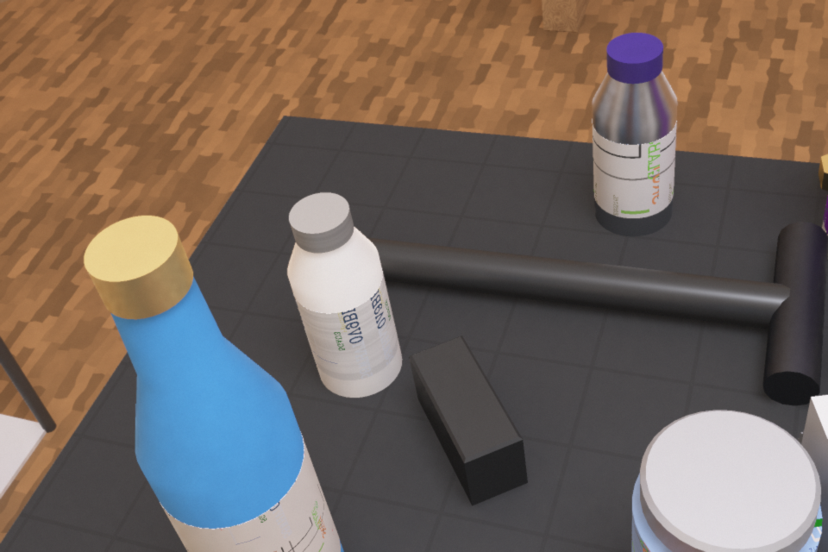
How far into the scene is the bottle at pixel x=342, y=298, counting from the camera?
51.4 cm
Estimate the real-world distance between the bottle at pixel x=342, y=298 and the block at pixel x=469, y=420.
8.7 cm
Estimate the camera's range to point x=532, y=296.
58.8 cm
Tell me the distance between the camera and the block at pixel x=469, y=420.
49.7 cm
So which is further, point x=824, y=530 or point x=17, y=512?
point x=17, y=512
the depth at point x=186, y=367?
34.4 cm
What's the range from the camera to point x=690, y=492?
35.8 cm
